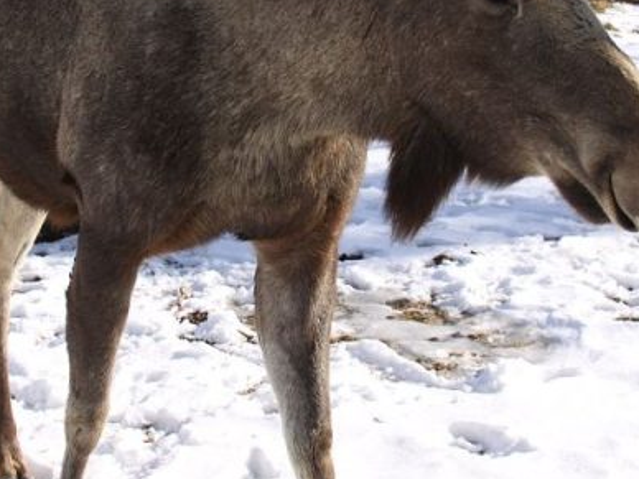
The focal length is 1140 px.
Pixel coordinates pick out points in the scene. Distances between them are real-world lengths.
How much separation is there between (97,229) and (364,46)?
2.82 feet

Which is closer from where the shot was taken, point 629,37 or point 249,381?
point 249,381

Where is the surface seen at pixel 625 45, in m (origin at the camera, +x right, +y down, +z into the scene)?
(4.13, -2.64, 15.58)

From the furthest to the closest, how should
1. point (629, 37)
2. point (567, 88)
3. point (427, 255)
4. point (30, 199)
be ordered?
point (629, 37)
point (427, 255)
point (30, 199)
point (567, 88)

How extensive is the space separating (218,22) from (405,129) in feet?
1.82

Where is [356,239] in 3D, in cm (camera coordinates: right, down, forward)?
(22, 0, 693)

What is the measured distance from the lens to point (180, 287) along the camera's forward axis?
6.05m

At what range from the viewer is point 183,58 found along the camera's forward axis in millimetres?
2880

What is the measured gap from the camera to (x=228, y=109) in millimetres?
2859

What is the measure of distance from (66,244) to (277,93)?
4.28 metres

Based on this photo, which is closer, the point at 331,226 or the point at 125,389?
the point at 331,226

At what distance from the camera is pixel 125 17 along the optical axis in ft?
9.79

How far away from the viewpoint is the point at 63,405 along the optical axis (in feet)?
15.3

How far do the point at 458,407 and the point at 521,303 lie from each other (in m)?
1.37

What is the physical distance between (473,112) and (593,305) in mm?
3251

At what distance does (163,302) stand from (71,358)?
8.56ft

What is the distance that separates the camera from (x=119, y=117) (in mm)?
2927

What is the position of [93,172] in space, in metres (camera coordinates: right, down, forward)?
(-0.60, -0.18, 3.00)

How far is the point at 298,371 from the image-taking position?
3.28 meters

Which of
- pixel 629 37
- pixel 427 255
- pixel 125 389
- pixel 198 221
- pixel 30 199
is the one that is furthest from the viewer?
pixel 629 37

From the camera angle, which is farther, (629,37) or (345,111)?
(629,37)

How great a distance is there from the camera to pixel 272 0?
2831 millimetres

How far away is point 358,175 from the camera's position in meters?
3.16
